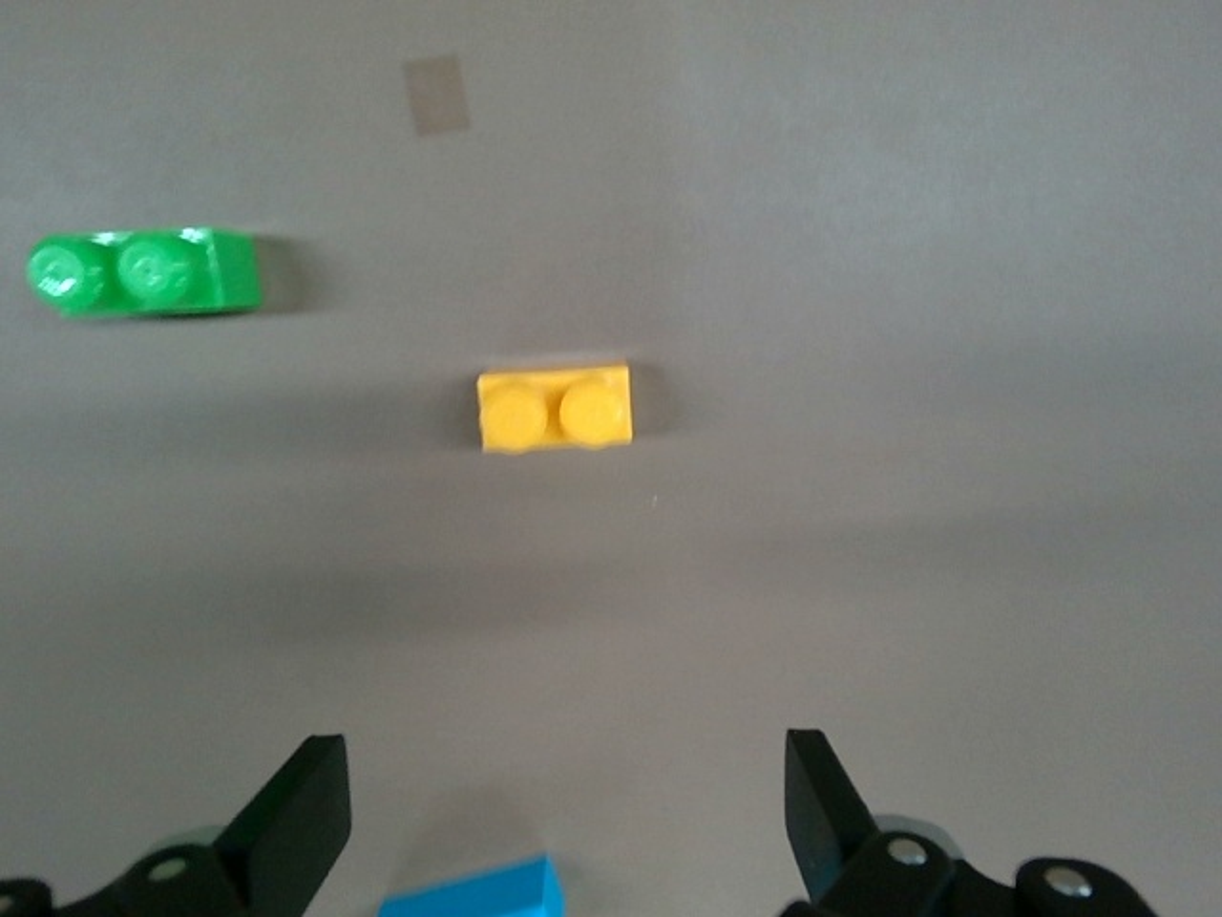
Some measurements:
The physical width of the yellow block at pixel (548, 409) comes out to 31 millimetres.
